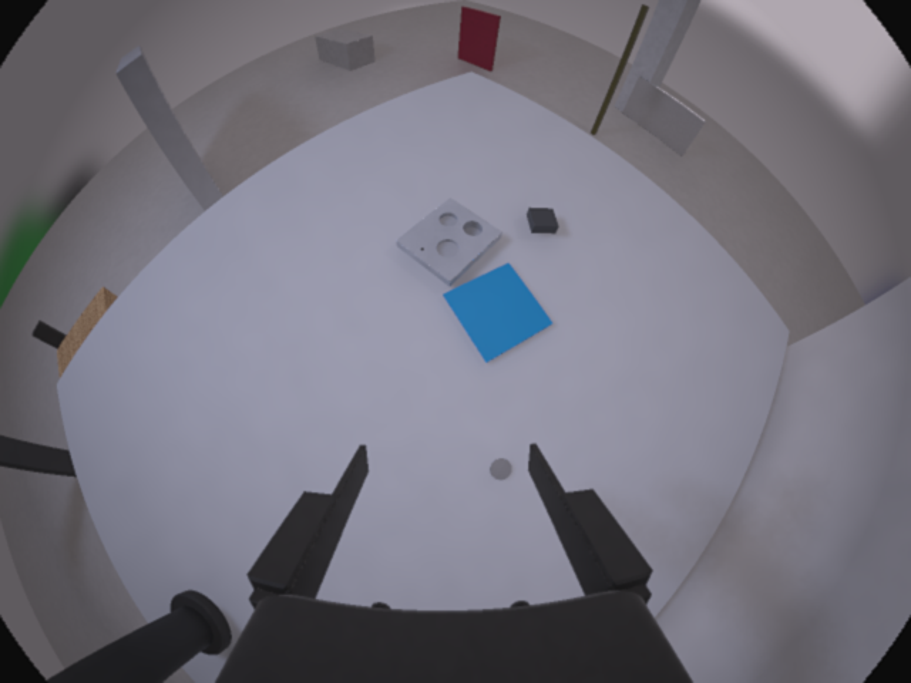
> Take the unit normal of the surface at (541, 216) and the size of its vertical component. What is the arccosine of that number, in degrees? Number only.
1
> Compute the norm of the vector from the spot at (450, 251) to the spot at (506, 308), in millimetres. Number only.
98
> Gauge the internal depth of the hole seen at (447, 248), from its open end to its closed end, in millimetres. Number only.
5
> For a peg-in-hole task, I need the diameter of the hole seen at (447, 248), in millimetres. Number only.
27
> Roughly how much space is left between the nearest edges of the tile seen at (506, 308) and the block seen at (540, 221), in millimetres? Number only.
64
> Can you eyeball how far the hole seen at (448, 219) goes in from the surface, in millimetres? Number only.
7
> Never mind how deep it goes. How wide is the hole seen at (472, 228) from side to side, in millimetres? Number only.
25
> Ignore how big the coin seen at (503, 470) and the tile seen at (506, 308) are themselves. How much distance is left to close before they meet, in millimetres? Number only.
102
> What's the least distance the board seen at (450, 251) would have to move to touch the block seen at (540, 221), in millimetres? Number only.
44
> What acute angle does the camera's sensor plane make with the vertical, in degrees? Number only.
70
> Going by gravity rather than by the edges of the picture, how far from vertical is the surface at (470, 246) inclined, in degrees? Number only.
90
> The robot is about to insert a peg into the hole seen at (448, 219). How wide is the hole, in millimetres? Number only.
24
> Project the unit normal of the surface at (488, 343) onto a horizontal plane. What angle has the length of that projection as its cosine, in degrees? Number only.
90
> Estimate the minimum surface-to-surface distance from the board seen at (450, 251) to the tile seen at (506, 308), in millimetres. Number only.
6
